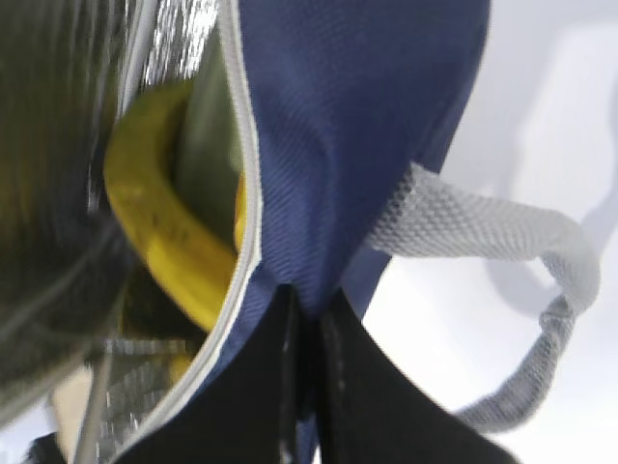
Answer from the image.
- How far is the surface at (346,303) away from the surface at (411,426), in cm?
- 4.2cm.
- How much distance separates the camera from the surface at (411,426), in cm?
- 6.3cm.
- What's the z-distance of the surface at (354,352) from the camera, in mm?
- 84mm.
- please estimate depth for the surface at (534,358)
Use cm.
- 22.1cm.
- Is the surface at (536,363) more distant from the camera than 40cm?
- Nope.
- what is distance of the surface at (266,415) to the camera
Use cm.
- 6.6cm.
